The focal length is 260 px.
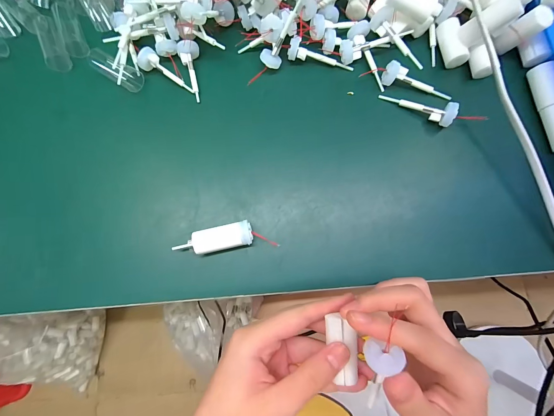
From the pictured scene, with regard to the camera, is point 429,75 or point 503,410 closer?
point 429,75

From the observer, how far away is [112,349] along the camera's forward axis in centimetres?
93.9

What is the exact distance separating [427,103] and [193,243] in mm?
252

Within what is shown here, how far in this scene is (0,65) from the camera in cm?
27.4

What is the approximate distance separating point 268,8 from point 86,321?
0.995 metres

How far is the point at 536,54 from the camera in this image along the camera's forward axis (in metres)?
0.237

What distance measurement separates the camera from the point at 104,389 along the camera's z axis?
36.23 inches

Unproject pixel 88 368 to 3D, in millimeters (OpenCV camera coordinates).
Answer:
(-630, 537, 868)

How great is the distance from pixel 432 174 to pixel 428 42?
0.134 meters

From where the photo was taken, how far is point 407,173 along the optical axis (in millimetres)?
244

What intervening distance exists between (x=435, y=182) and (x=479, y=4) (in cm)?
15.5

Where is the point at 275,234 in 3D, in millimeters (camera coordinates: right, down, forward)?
(-2, 24, 232)

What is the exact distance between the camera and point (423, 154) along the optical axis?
246mm

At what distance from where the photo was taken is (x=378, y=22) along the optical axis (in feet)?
0.792

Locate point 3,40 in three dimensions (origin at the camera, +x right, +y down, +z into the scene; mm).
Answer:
(-285, -174, 269)

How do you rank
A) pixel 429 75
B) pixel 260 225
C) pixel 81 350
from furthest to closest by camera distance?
pixel 81 350 > pixel 429 75 > pixel 260 225

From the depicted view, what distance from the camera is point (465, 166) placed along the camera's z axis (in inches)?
9.62

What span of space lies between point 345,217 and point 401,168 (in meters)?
0.073

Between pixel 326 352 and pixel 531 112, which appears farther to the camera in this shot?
pixel 531 112

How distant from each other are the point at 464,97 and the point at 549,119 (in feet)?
0.234

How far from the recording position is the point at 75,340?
79.5cm

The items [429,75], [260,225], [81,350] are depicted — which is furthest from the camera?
[81,350]

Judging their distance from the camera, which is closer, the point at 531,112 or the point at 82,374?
the point at 531,112
